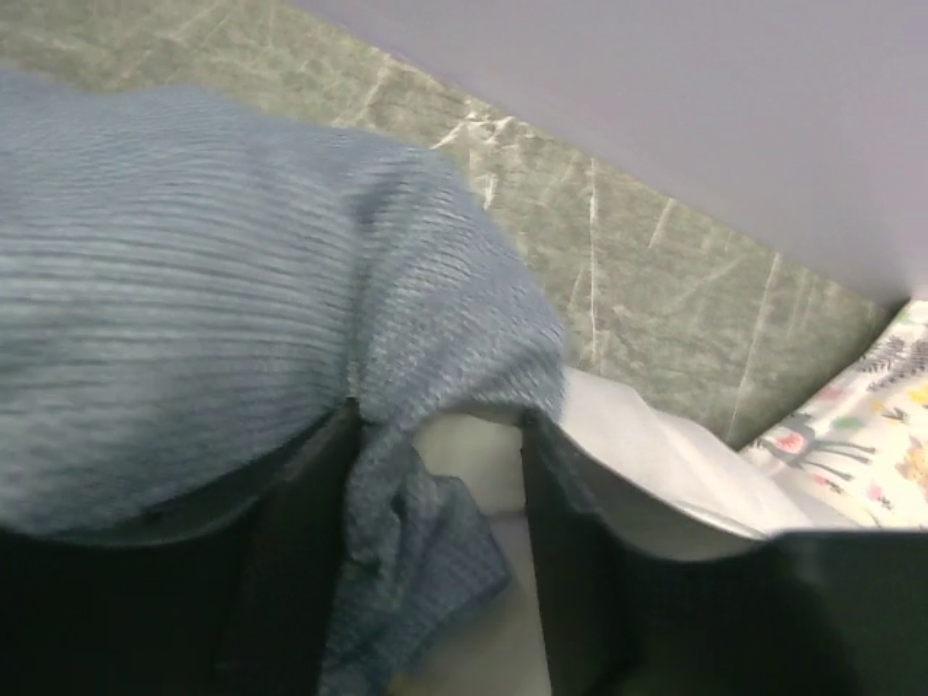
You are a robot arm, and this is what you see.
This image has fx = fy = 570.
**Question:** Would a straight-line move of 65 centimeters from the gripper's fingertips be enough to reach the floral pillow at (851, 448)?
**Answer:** Yes

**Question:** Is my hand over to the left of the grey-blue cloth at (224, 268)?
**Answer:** No

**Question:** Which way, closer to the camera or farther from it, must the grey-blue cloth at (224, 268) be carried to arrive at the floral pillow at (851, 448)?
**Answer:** Farther

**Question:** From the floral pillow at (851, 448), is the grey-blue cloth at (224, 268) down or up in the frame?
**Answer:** Up

